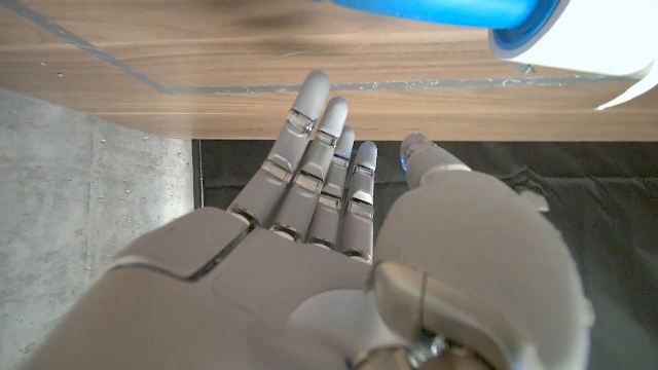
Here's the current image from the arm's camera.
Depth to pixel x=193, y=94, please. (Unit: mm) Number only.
293
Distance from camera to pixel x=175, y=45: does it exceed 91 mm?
yes
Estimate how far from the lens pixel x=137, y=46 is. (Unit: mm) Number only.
200
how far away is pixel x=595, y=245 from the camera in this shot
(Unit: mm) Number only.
449
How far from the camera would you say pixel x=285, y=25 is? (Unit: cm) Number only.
17.3
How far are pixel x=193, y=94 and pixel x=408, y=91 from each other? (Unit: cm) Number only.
27.0
